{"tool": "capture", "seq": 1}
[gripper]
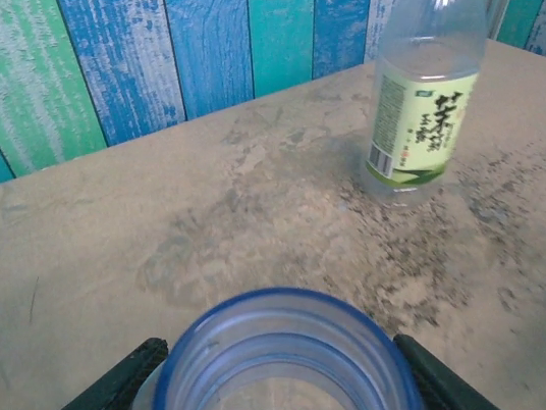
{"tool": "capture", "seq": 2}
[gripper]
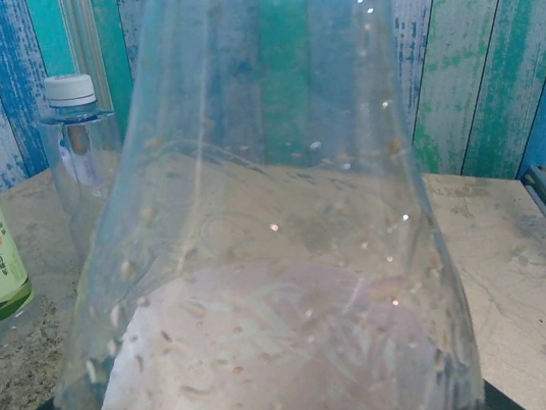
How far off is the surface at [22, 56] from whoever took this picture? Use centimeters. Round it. 60 cm
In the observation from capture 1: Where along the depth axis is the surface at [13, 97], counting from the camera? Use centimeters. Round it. 37 cm
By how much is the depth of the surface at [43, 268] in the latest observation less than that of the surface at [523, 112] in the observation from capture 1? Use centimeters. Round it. 7 cm
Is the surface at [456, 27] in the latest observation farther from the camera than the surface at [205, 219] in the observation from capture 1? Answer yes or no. yes
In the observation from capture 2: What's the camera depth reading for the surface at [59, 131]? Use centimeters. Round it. 29 cm
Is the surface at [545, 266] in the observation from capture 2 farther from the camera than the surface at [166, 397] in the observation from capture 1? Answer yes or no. yes
